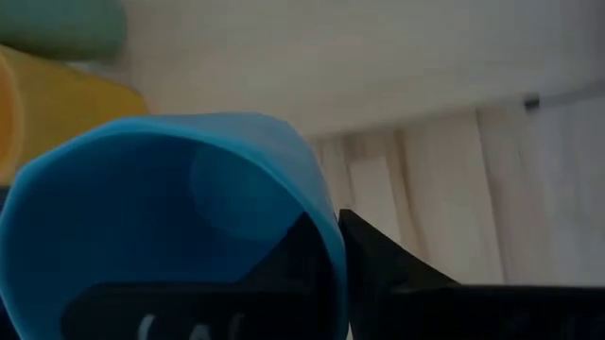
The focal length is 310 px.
Question: What depth would a depth sensor at the camera report for the surface at (156, 108)? (Unit: inches) Leave out the unit.
Answer: 10.1

Question: I want to know how far the surface at (180, 101) is from the blue mug at (181, 217). (Unit: inches) Leave out the unit.
Answer: 5.4

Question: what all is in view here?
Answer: A blue cup, a yellow cup, part of a rounded green object, a pale surface and black gripper fingers.

Question: In this picture, how far from the camera is the blue mug at (181, 217)? (Unit: inches) Leave out the unit.
Answer: 5.7

Question: From the camera, how far is the surface at (147, 25)? (Unit: inches) Leave out the unit.
Answer: 10.0

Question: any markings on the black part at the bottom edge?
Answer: Yes, there are a few small whitish marks on it, too blurry to read.

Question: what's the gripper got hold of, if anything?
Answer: the rim of the blue cup

